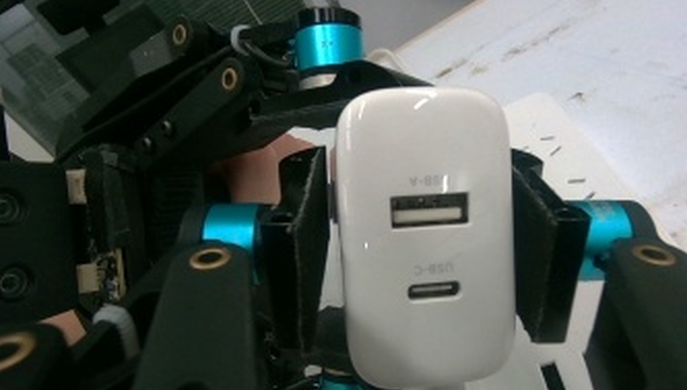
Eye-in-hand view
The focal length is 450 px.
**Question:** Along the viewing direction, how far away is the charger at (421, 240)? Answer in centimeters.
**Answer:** 7.8 centimeters

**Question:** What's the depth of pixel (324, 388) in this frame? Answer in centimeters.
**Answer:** 10.0 centimeters

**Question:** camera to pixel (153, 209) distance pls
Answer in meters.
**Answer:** 0.137 meters

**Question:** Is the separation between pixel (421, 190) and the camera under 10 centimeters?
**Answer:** yes

